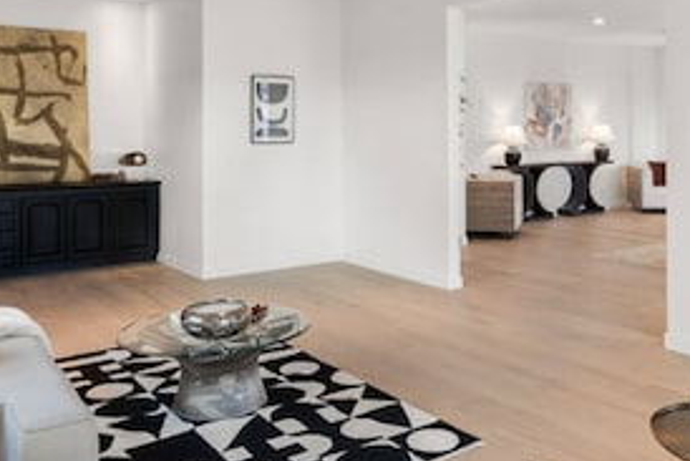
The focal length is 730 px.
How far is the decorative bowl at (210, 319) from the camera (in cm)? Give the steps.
Endpoints: (178, 322), (251, 313)
True span ≈ 35.5 cm
Apparent span = √((251 − 178)² + (322 − 313)²) = 74 px
Depth = focal length × true span ÷ apparent span = 730 × 35.5 ÷ 74 = 350.2 cm
